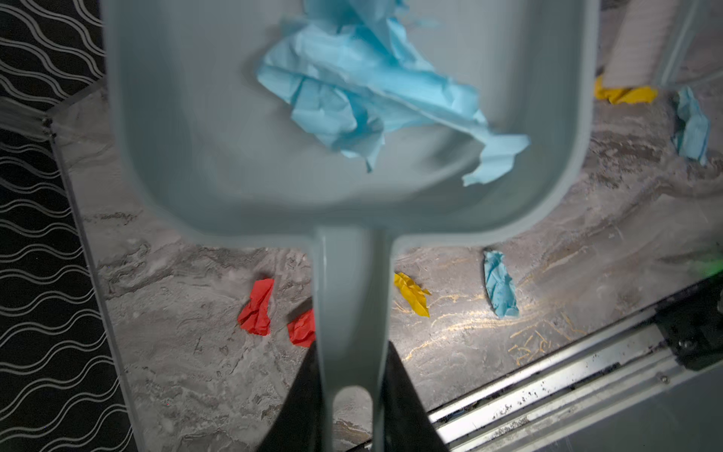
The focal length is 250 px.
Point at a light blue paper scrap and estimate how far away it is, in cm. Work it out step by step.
Pixel: (498, 280)
Edge pixels: (486, 286), (512, 281)
Size in pixels = sqrt((512 - 486)^2 + (286 - 281)^2) = 26 px
True size ≈ 3.6 cm
Depth = focal length * true size / size in pixels = 250 * 3.6 / 26 = 34.6 cm
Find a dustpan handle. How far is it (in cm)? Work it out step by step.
Pixel: (352, 251)
Edge pixels: (316, 339), (387, 339)
Size in pixels = 387 - 316 = 71 px
True size ≈ 2.1 cm
Depth = focal length * true size / size in pixels = 250 * 2.1 / 71 = 7.4 cm
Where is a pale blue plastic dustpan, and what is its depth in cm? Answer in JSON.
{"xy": [239, 177], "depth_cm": 8.2}
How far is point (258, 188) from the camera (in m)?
0.08
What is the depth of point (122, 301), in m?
0.43
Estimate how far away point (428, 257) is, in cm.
38.1
